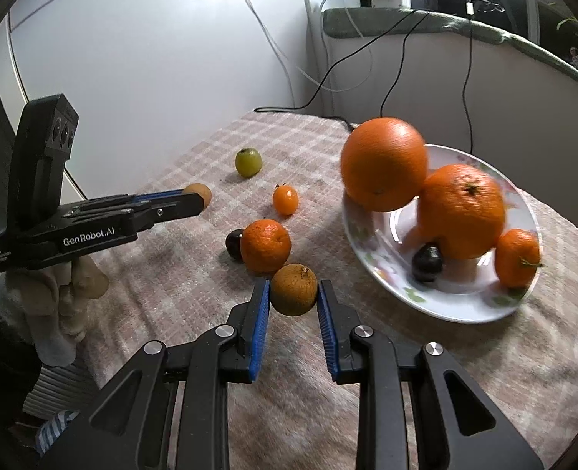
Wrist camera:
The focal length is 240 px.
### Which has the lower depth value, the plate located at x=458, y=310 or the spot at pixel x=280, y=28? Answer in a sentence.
Depth-wise, of the plate located at x=458, y=310 and the spot at pixel x=280, y=28, the nearer is the plate located at x=458, y=310.

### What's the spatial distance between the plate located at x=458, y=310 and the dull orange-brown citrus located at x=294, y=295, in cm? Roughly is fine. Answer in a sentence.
A string stretched from the plate located at x=458, y=310 to the dull orange-brown citrus located at x=294, y=295 would measure 10 cm.

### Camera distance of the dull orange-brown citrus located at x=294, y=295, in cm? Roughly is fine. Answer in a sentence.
The dull orange-brown citrus located at x=294, y=295 is at a depth of 11 cm.

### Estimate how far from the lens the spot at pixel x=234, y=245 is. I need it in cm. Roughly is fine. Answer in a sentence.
The spot at pixel x=234, y=245 is at a depth of 19 cm.

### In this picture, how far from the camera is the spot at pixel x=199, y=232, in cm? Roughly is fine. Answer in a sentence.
The distance from the camera to the spot at pixel x=199, y=232 is 23 cm.

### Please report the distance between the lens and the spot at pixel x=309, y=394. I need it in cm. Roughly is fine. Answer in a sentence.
The range from the camera to the spot at pixel x=309, y=394 is 12 cm.

